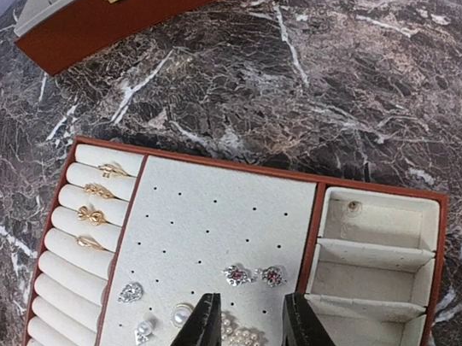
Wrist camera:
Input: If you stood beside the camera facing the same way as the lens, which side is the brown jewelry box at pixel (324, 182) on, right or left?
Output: Right.
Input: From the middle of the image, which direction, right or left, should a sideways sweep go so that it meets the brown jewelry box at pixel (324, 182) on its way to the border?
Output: Right.
